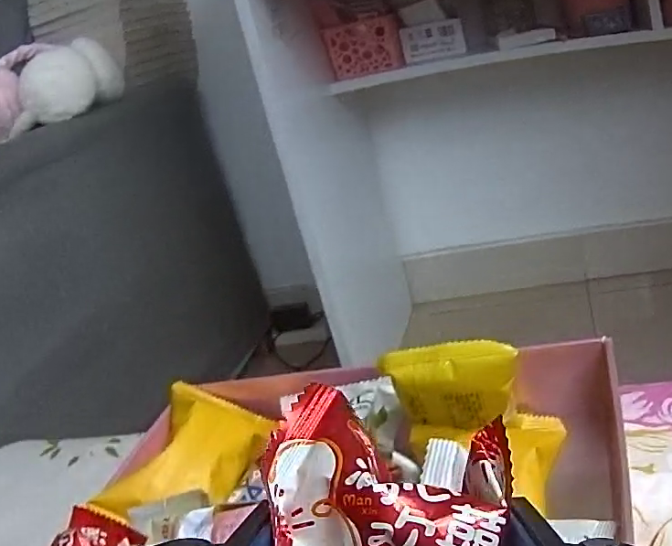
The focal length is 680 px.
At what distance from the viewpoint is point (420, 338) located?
1.148 meters

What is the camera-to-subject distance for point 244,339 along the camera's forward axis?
1.146 metres

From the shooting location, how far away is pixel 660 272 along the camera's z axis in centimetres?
112.3

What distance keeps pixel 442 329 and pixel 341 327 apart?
0.336m

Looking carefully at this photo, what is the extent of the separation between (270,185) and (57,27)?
463 millimetres

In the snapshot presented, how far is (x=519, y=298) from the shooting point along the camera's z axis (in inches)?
46.21

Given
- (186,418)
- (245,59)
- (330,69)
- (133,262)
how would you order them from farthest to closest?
(245,59), (330,69), (133,262), (186,418)

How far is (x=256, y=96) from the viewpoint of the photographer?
1.140 metres

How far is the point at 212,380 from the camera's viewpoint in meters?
1.029

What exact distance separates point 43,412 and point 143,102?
18.67 inches

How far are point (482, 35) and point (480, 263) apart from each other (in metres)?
0.423

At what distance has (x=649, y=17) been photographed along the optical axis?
82.1 centimetres

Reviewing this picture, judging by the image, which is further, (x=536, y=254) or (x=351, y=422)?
(x=536, y=254)

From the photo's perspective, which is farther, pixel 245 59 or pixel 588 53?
pixel 245 59

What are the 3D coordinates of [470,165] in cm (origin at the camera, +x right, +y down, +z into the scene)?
(22.8, -18.8, 115.2)

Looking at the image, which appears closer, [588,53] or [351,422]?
[351,422]

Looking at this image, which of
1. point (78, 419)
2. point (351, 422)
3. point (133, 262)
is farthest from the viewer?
point (133, 262)

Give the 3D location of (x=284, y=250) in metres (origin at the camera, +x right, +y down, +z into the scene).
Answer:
(-0.093, -0.042, 1.237)

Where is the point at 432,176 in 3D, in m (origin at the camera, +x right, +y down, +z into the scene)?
(0.165, -0.170, 1.174)

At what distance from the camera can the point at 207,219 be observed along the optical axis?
108.3 cm

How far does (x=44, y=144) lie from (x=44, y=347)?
238 millimetres

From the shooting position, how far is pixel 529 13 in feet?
3.128

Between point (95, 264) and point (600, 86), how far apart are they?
2.689 ft
